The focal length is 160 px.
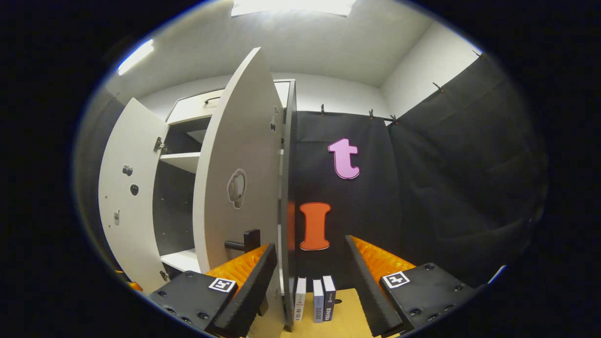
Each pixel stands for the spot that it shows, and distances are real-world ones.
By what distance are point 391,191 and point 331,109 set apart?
1066 millimetres

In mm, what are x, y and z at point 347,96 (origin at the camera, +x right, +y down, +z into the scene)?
(523, -953, 1559)

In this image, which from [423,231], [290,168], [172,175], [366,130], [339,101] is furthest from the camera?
[339,101]

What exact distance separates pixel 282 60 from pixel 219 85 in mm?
868

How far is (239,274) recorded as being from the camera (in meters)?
0.08

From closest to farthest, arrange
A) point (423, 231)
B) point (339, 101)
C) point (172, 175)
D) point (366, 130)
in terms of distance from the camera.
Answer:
point (172, 175)
point (423, 231)
point (366, 130)
point (339, 101)

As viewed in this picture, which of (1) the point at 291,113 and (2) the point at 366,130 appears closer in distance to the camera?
(1) the point at 291,113

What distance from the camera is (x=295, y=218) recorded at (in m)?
0.76

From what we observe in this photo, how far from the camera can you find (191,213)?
65.2cm

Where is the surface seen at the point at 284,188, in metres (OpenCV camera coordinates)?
(-0.037, 0.053, 0.364)

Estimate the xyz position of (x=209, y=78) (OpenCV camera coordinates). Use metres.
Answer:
(-1.331, -1.501, 1.615)

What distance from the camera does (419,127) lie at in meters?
0.75

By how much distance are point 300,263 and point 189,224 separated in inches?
25.08

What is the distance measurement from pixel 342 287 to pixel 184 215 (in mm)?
987

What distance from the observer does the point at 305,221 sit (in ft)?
2.48

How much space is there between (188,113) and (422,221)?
4.164 feet

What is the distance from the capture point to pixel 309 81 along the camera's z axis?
1.64 m

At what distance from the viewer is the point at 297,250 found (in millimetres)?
707

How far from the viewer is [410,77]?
1.13 m

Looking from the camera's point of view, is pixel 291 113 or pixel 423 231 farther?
pixel 423 231

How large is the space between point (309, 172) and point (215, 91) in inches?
25.34

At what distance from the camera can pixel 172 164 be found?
1.664 ft

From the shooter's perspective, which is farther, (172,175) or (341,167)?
(341,167)
